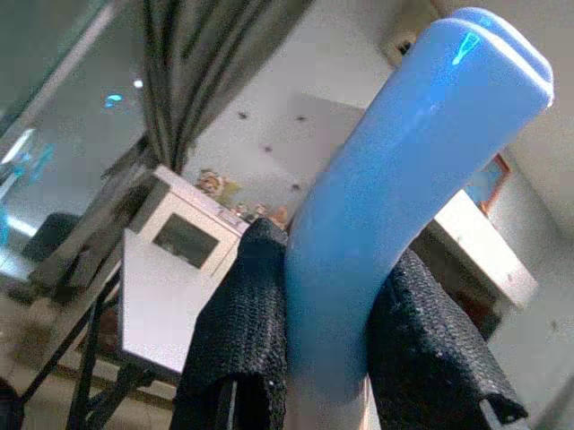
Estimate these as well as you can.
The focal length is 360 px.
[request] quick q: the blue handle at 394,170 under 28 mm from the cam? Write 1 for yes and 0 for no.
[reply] 0
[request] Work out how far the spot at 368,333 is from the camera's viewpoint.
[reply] It's roughly 71 mm from the lens.
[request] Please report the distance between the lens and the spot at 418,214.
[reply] Roughly 66 mm.
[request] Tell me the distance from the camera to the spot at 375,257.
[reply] Around 66 mm.
